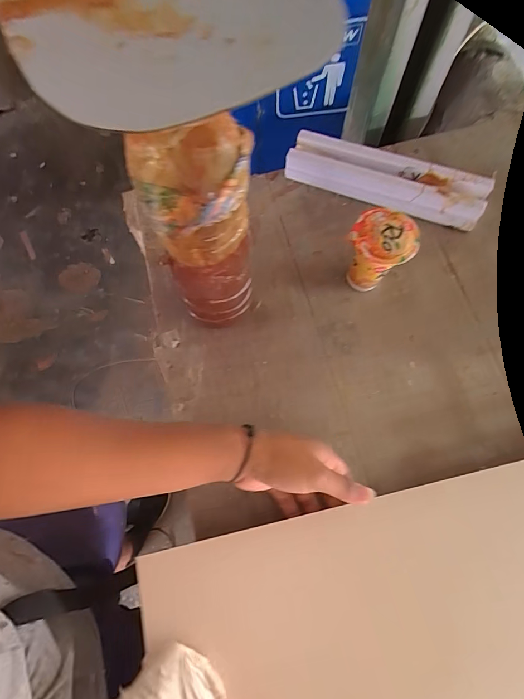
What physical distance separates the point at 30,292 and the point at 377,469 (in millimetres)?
1514

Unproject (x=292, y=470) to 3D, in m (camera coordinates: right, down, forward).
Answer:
(0.027, 0.106, 0.317)

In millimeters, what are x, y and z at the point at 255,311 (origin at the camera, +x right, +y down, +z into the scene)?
(-8, -49, 476)

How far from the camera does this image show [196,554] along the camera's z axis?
0.35m

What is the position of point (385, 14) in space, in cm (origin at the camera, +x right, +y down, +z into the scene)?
(15.3, -41.7, 45.1)

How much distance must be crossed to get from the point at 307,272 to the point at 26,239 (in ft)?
4.84

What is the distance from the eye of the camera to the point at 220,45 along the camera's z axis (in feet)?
0.52

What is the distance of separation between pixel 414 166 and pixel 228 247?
35.1 cm

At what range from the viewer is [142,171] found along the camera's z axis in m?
0.23

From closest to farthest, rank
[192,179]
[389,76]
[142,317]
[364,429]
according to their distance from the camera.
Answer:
[192,179]
[364,429]
[389,76]
[142,317]

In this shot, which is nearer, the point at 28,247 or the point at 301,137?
the point at 301,137

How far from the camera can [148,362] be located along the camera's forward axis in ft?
4.33

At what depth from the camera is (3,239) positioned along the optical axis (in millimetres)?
1500

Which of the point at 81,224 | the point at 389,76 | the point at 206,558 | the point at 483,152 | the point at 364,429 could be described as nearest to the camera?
the point at 206,558

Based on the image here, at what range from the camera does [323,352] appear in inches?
17.93

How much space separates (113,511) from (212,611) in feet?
1.31

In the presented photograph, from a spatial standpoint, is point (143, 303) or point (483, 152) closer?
point (483, 152)

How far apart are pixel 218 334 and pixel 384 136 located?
442mm

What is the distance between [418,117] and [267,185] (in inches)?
10.92

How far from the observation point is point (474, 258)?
49.8cm

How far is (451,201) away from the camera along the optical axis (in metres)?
0.48

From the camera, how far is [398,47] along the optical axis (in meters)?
0.47
